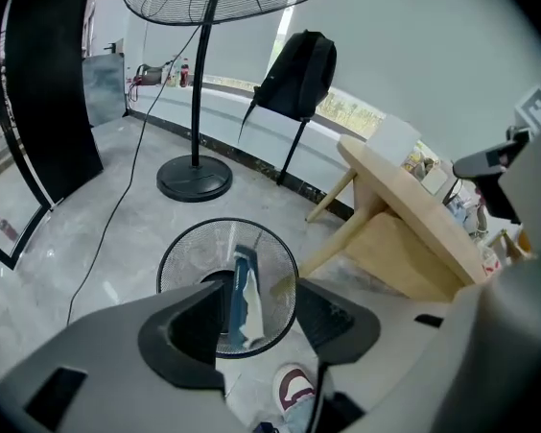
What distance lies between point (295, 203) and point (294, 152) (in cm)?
27.2

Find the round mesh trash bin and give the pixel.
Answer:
(191,255)

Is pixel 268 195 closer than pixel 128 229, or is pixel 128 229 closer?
pixel 128 229

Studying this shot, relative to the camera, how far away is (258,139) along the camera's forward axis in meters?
0.748

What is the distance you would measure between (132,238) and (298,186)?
32.23 inches

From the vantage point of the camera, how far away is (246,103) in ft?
2.089

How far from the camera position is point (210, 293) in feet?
0.230

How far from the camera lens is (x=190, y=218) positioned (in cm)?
52.6

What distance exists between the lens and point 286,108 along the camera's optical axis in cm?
59.6

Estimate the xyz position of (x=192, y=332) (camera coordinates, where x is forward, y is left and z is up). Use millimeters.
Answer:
(52, 35, -55)

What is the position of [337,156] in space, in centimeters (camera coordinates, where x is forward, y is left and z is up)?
(63.5, -32.2, 28.2)

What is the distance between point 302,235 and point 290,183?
13.10 inches

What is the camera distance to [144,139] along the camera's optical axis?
795mm

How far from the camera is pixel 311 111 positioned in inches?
22.22

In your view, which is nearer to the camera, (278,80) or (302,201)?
(278,80)

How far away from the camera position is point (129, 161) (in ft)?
2.000

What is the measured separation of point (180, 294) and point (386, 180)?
253 millimetres

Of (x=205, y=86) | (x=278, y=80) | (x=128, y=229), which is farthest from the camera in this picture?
(x=205, y=86)
